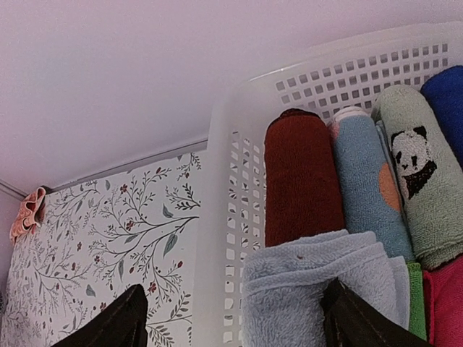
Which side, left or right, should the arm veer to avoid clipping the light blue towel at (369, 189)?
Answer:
Left
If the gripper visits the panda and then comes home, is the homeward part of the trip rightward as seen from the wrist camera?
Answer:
No
